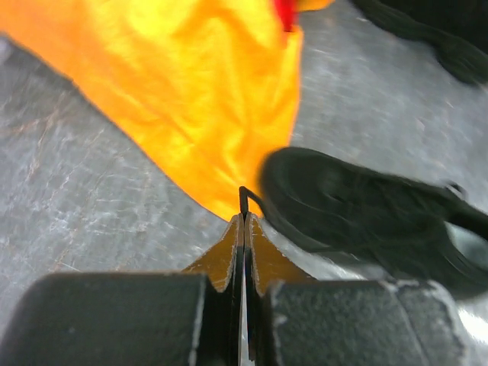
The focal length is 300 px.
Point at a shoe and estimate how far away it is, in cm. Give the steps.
Pixel: (402, 224)
Edges: (363, 259), (389, 174)
Apparent size = √((389 − 363)² + (259 − 174)²) = 89 px
Physical size ≈ 8.7 cm
Depth = focal length × physical size / apparent size = 300 × 8.7 / 89 = 29.3 cm
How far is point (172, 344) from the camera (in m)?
0.029
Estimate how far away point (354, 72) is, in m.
0.434
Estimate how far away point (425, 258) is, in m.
0.273
